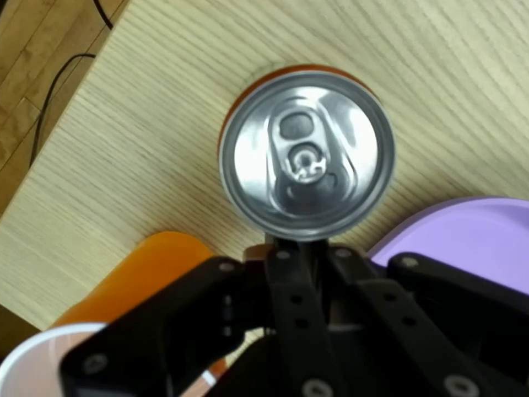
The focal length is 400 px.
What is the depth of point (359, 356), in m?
0.089
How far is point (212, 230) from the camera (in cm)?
25.2
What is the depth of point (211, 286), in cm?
11.2
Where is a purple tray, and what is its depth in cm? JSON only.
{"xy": [496, 236], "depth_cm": 22.8}
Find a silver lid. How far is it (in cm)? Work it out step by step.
Pixel: (307, 153)
Edges: (251, 220), (363, 87)
Size in the image = √((363 − 251)² + (220 − 87)²) = 174 px
True size ≈ 5.5 cm
Distance = focal length × true size ÷ size in the image = 400 × 5.5 ÷ 174 = 12.6 cm
